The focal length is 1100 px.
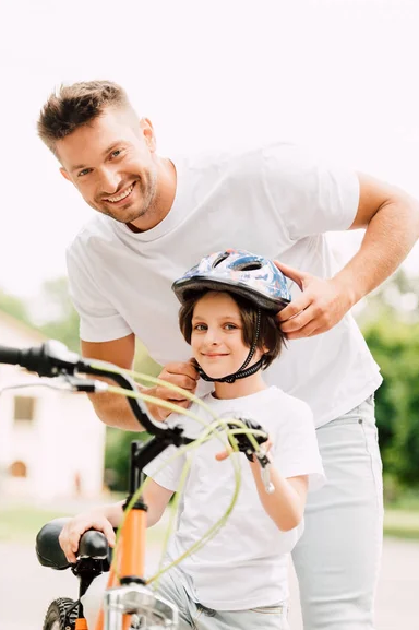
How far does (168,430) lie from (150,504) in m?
1.10

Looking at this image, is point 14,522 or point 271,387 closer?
point 271,387

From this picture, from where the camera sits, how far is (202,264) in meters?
3.10

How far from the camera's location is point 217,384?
3.17m

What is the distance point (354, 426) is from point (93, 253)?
987 millimetres

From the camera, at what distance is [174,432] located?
2139 millimetres

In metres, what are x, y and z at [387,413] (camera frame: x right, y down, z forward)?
(4.49, 2.47, 27.61)

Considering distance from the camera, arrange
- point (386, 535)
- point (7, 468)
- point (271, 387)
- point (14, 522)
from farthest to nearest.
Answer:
point (7, 468) > point (14, 522) > point (386, 535) > point (271, 387)

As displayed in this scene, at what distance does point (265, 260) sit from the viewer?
311cm

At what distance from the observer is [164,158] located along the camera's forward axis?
3544 mm

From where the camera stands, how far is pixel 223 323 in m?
3.07

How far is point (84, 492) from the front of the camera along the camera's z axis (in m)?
48.9

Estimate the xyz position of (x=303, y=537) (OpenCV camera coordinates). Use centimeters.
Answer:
(28, 66, 327)

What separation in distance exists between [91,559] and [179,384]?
1.76 feet

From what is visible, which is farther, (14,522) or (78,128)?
(14,522)

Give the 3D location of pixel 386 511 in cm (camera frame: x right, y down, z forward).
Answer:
(544, 603, 3364)

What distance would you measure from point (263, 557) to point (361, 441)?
59 cm

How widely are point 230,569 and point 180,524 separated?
0.92 ft

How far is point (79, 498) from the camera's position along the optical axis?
47.5m

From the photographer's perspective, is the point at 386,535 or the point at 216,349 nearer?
the point at 216,349

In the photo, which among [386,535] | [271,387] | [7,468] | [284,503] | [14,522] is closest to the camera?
[284,503]

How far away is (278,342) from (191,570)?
2.22 ft

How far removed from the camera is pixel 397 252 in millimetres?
3325
